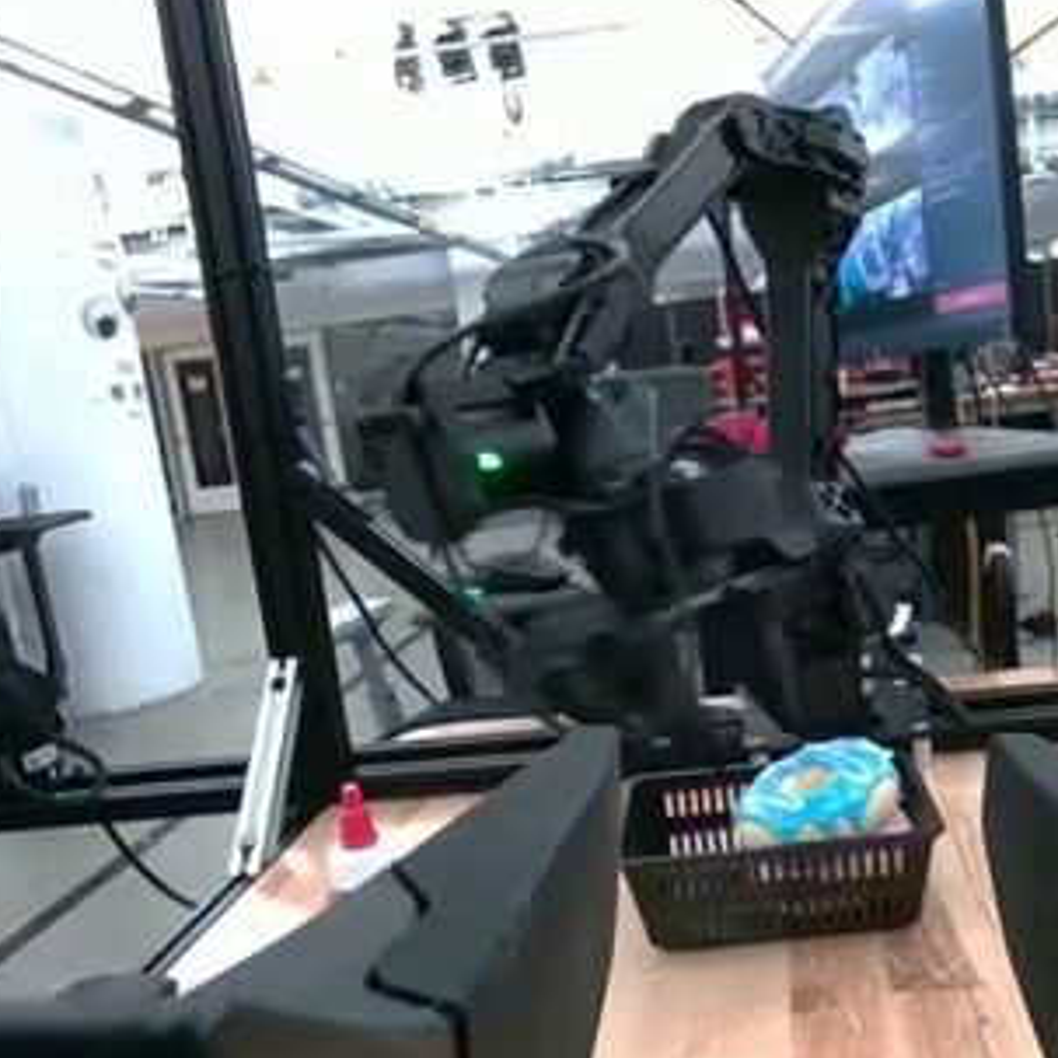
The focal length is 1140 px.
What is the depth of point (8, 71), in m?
3.660
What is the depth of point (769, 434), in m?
0.739
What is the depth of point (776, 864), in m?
0.526
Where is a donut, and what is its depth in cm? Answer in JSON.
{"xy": [825, 790], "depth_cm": 54.5}
